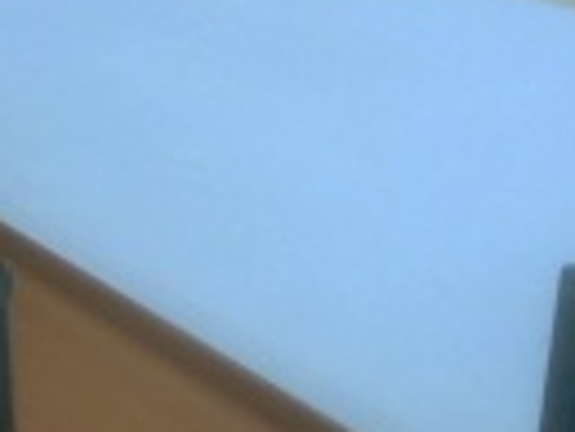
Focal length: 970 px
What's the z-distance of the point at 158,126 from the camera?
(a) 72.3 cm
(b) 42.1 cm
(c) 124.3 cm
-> (b) 42.1 cm
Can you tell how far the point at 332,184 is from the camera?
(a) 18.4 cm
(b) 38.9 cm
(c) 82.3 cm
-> (b) 38.9 cm
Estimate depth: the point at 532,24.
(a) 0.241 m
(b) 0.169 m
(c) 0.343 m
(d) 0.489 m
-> (d) 0.489 m
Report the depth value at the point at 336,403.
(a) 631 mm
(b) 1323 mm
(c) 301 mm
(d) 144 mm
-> (c) 301 mm
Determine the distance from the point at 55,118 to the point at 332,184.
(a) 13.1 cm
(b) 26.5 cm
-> (a) 13.1 cm
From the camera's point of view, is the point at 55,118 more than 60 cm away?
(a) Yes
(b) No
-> (b) No
